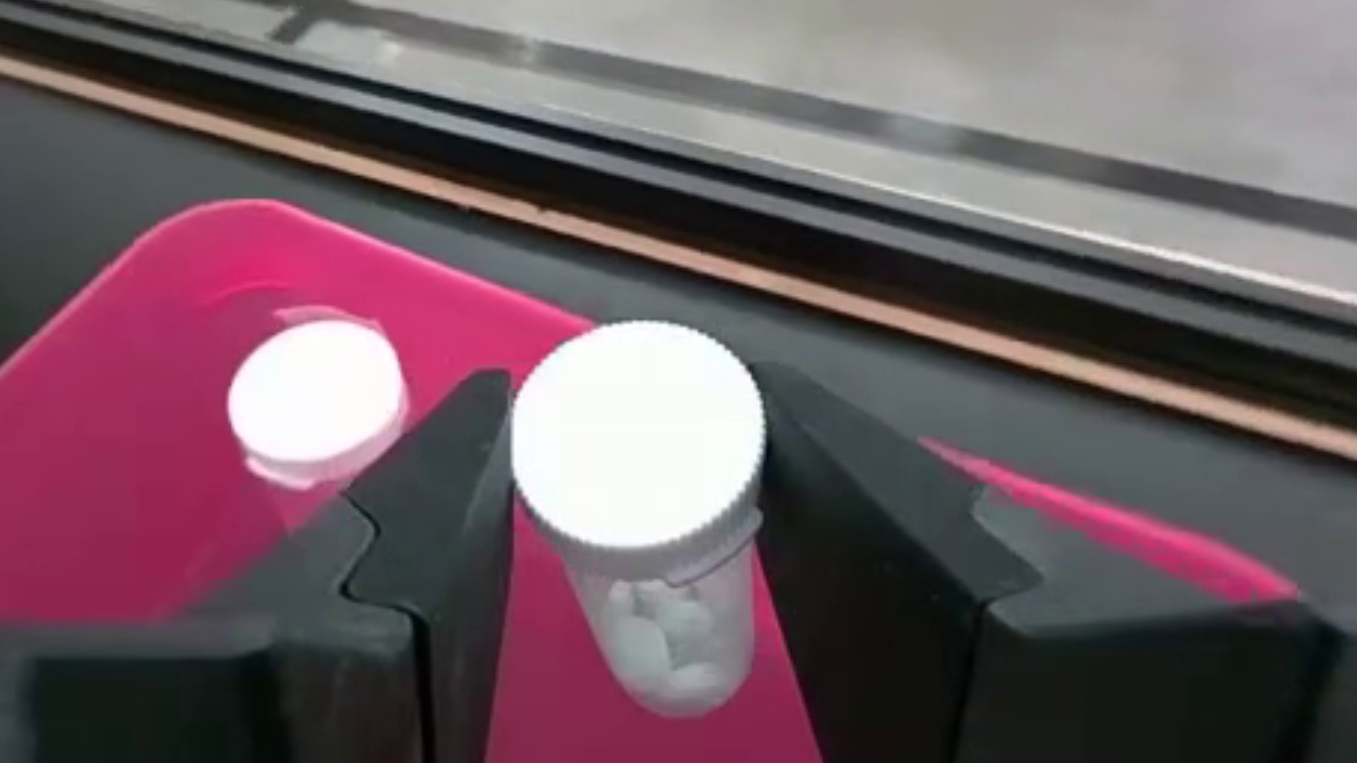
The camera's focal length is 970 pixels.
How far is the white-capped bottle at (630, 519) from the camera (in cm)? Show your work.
Physical size ≈ 2.3 cm
Opposite edges: (533, 519), (761, 519)
Size in pixels = 761 - 533 = 228 px
Distance = focal length · physical size / size in pixels = 970 · 2.3 / 228 = 9.8 cm
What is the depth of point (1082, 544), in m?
0.065
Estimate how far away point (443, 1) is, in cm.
194.1
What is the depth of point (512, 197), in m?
0.279
